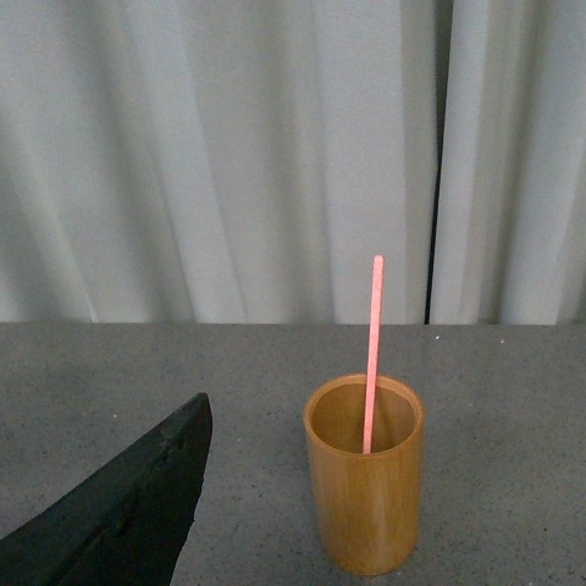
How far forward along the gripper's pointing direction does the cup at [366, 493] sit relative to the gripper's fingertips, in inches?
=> About 5.0 inches.
